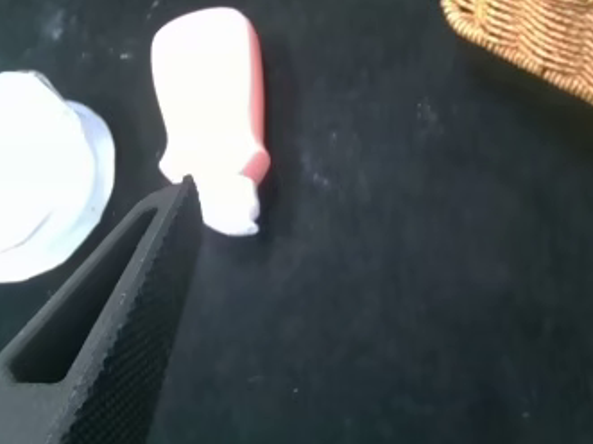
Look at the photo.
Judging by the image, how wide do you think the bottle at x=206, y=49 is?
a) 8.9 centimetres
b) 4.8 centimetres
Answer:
b
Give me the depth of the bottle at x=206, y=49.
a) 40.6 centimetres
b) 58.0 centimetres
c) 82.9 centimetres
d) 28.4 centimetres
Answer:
d
